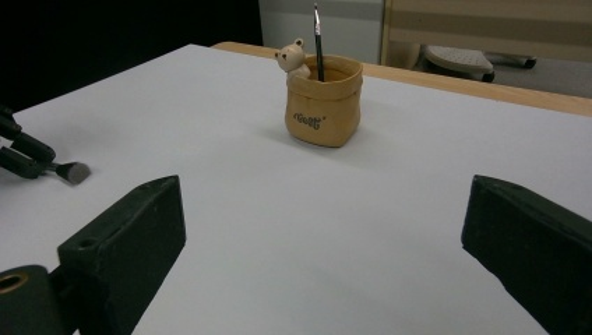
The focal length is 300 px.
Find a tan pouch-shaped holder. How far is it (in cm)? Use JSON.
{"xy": [323, 101], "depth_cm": 29.4}
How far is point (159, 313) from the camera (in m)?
0.203
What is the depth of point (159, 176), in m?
0.317
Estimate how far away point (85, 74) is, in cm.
118.2
